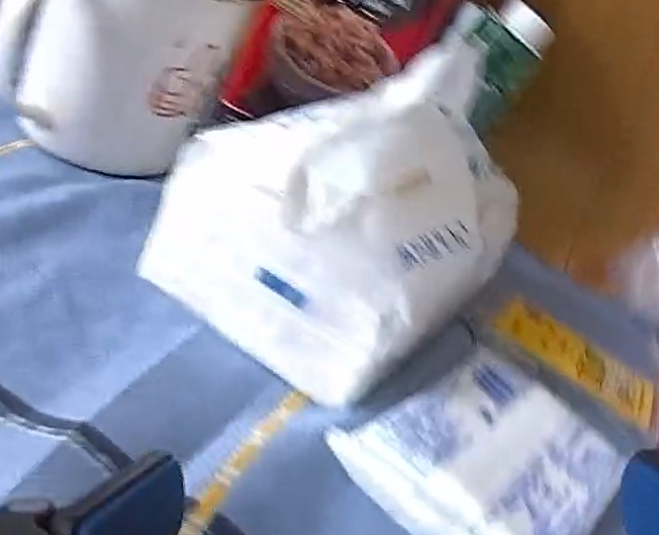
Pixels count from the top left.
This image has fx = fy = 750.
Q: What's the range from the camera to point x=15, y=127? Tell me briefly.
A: The depth is 291 mm.
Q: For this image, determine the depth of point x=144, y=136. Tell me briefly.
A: Point x=144, y=136 sits about 288 mm away.
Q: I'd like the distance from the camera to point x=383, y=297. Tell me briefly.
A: 213 mm.
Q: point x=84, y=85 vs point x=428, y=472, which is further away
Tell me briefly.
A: That's point x=84, y=85.
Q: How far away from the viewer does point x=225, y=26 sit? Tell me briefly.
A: Approximately 282 mm.
